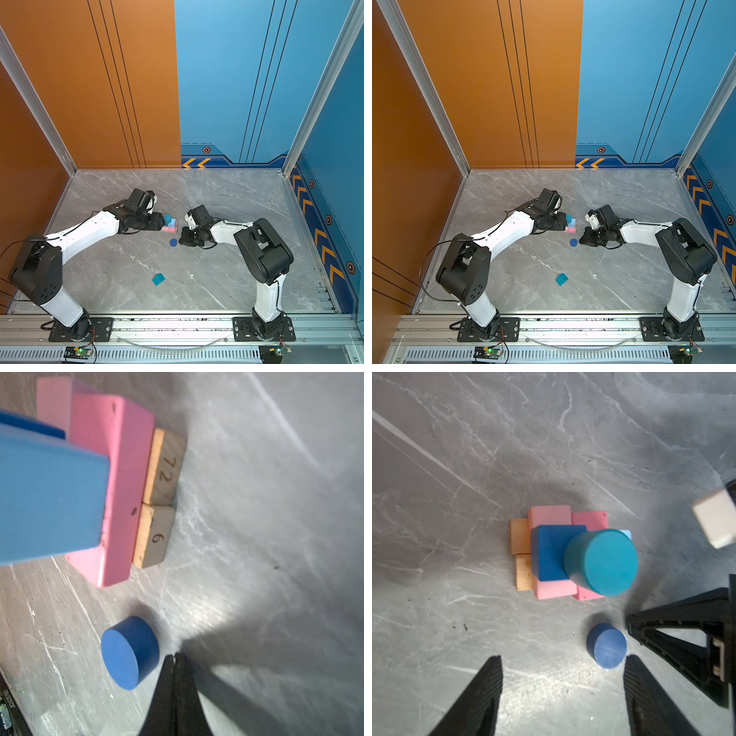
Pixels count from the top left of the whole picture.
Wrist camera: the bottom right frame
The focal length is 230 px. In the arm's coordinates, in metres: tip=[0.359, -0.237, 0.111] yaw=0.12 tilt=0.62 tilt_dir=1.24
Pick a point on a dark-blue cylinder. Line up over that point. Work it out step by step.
Dark-blue cylinder: pixel (607, 646)
Spot straight below the gripper: (525, 616)
Error right in the picture ≈ 0.064 m
Error up in the picture ≈ -0.025 m
Picture right, in the arm's axes = (cos(yaw), sin(yaw)) = (cos(0.12), sin(0.12)) = (0.993, 0.120)
Picture up, in the arm's axes = (-sin(yaw), cos(yaw)) = (-0.120, 0.993)
Move = error right · picture right + error up · picture up = 0.064 · (0.993, 0.120) + (-0.025) · (-0.120, 0.993) = (0.067, -0.017) m
Goal = tip + move = (0.359, -0.237) + (0.067, -0.017) = (0.426, -0.254) m
Length of the move = √(0.067² + (-0.017)²) = 0.069 m
Already lined up (within 0.02 m)? 0.069 ≥ 0.02, so no
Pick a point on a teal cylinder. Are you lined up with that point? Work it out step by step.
Teal cylinder: pixel (601, 563)
Spot straight below the gripper: (525, 616)
Error right in the picture ≈ 0.021 m
Error up in the picture ≈ 0.040 m
Picture right, in the arm's axes = (cos(yaw), sin(yaw)) = (cos(0.12), sin(0.12)) = (0.993, 0.120)
Picture up, in the arm's axes = (-sin(yaw), cos(yaw)) = (-0.120, 0.993)
Move = error right · picture right + error up · picture up = 0.021 · (0.993, 0.120) + 0.040 · (-0.120, 0.993) = (0.016, 0.042) m
Goal = tip + move = (0.359, -0.237) + (0.016, 0.042) = (0.375, -0.195) m
Length of the move = √(0.016² + 0.042²) = 0.045 m
Lined up (within 0.02 m)? 0.045 ≥ 0.02, so no
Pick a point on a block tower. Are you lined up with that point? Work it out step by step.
Block tower: pixel (549, 514)
Spot straight below the gripper: (525, 616)
Error right in the picture ≈ 0.011 m
Error up in the picture ≈ 0.070 m
Picture right, in the arm's axes = (cos(yaw), sin(yaw)) = (cos(0.12), sin(0.12)) = (0.993, 0.120)
Picture up, in the arm's axes = (-sin(yaw), cos(yaw)) = (-0.120, 0.993)
Move = error right · picture right + error up · picture up = 0.011 · (0.993, 0.120) + 0.070 · (-0.120, 0.993) = (0.003, 0.071) m
Goal = tip + move = (0.359, -0.237) + (0.003, 0.071) = (0.362, -0.166) m
Length of the move = √(0.003² + 0.071²) = 0.071 m
Lined up (within 0.02 m)? 0.071 ≥ 0.02, so no
